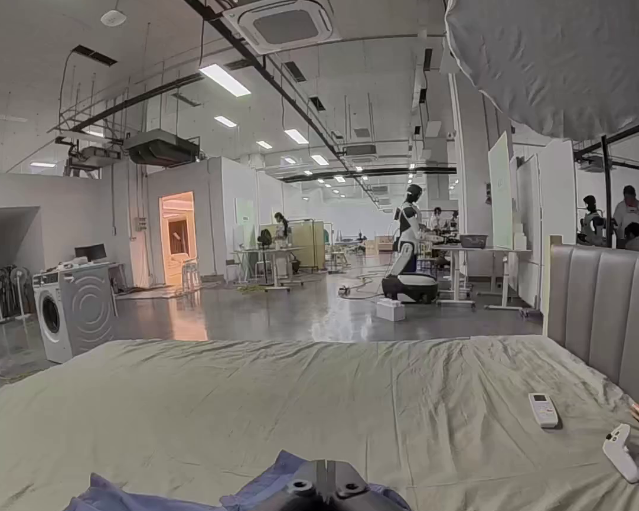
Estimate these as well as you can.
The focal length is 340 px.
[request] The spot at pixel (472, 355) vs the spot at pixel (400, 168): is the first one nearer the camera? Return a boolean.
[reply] true
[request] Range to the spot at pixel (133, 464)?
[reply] 48 centimetres
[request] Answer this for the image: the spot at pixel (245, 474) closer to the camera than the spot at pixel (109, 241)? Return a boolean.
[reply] true
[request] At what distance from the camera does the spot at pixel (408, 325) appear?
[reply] 319 centimetres
